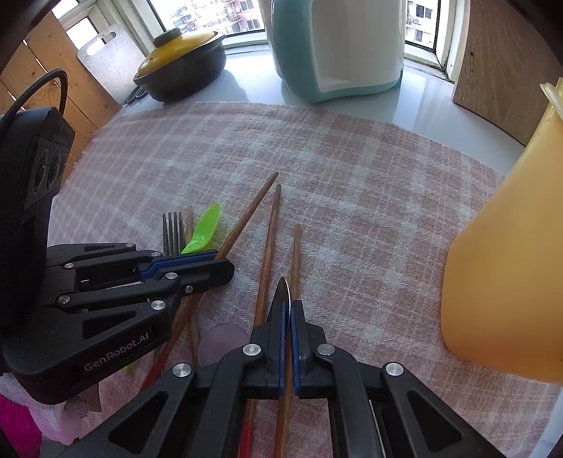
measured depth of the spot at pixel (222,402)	4.8 cm
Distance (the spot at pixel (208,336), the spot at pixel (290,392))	6.7 cm
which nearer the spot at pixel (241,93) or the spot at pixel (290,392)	the spot at pixel (290,392)
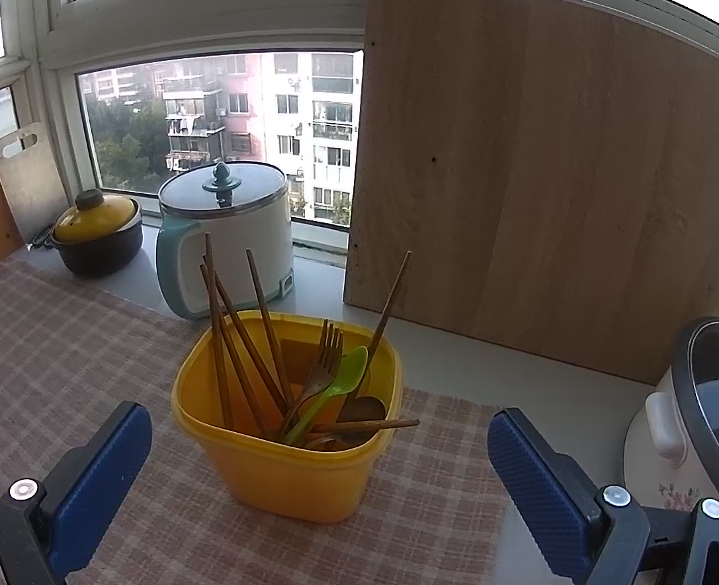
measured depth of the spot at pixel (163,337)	46.6 cm
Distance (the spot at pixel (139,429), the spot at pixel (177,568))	26.4 cm
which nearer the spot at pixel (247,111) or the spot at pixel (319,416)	the spot at pixel (319,416)
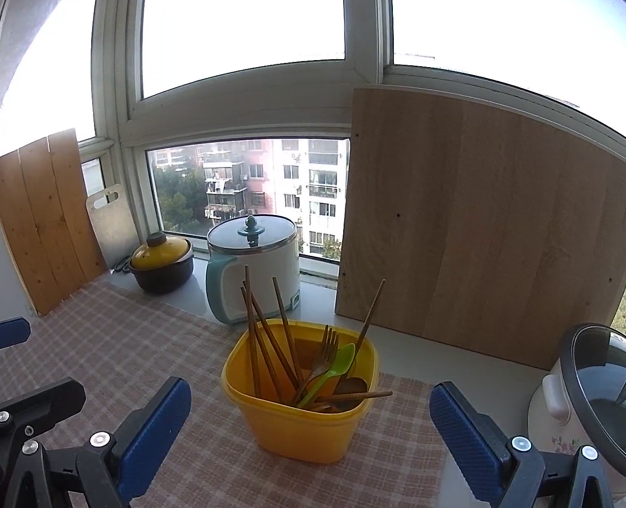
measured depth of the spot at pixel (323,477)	26.3 cm
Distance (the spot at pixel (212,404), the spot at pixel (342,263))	31.9 cm
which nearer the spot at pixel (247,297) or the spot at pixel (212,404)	the spot at pixel (247,297)
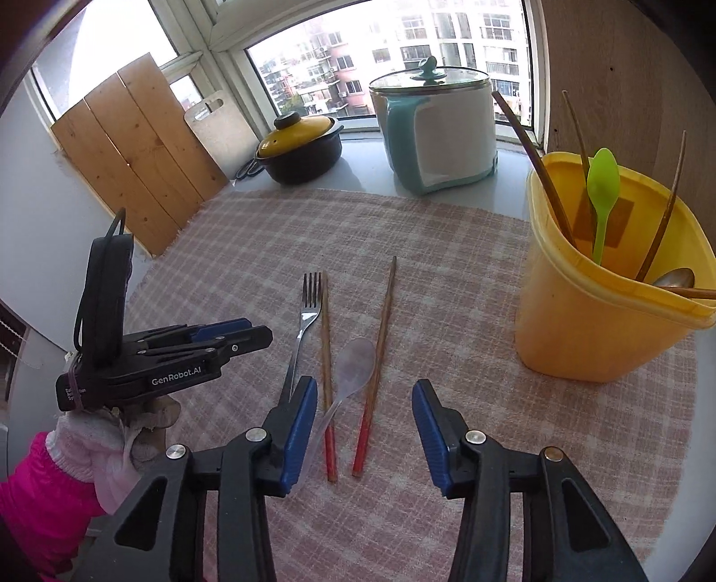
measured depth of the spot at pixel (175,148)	43.7 cm
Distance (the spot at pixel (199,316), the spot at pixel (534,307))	39.3 cm
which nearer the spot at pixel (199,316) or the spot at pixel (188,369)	the spot at pixel (188,369)
